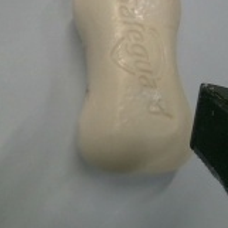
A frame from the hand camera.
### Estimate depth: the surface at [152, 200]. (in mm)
151 mm

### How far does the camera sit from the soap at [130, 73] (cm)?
12.8 cm

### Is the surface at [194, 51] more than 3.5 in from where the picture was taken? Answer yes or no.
yes

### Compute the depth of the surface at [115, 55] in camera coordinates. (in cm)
12.9 cm

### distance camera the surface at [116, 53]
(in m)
0.130 m

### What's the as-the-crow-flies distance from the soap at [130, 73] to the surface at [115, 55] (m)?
0.010 m

